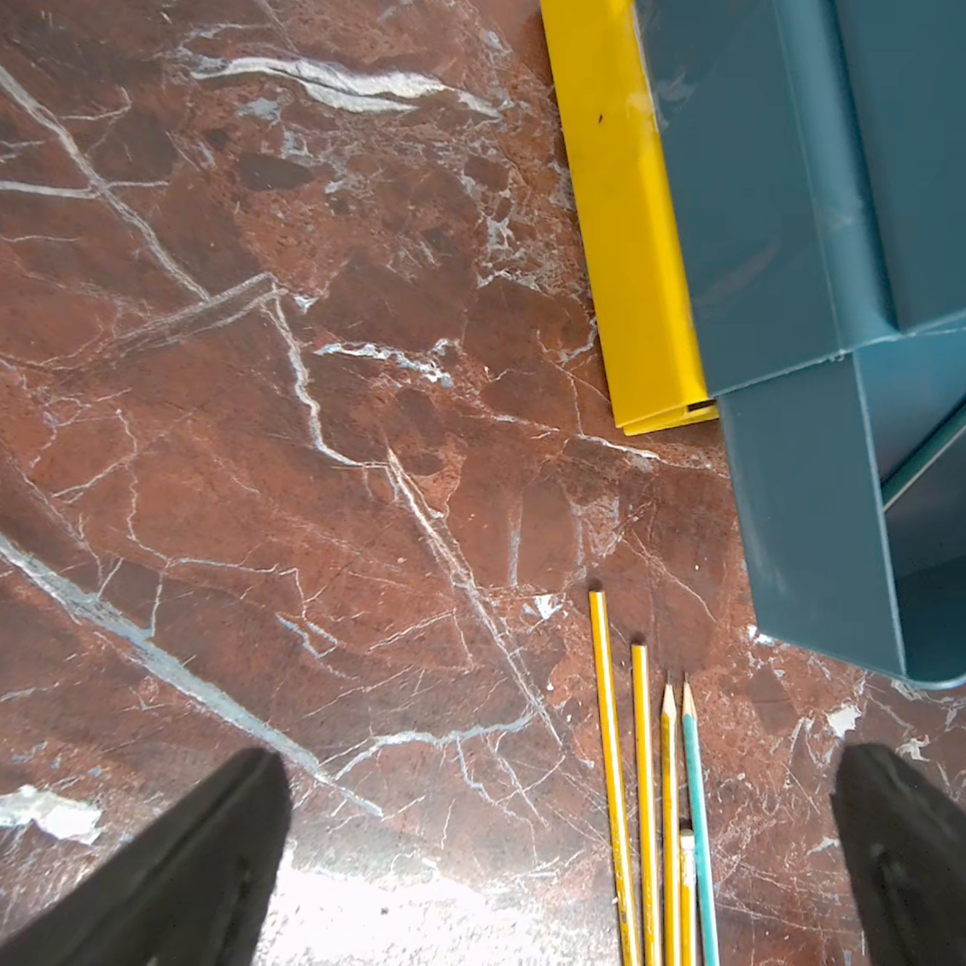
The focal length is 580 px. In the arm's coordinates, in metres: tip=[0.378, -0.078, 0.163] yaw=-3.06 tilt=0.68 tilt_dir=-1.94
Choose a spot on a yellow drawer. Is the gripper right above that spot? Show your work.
Yellow drawer: at (629, 208)
Where the gripper would land: (436, 631)
Gap right in the image ≈ 0.060 m
Gap up in the image ≈ 0.152 m
Image right, in the arm's axes = (cos(yaw), sin(yaw)) = (cos(-3.06), sin(-3.06)) = (-0.997, -0.082)
Image up, in the arm's axes = (-sin(yaw), cos(yaw)) = (0.082, -0.997)
Move = gap right * image right + gap up * image up = 0.060 * (-0.997, -0.082) + 0.152 * (0.082, -0.997) = (-0.047, -0.156) m
Goal = tip + move = (0.378, -0.078) + (-0.047, -0.156) = (0.331, -0.234) m
Distance to move = sqrt((-0.047)^2 + (-0.156)^2) = 0.163 m
Lined up (within 0.02 m)? 0.163 >= 0.02, so no
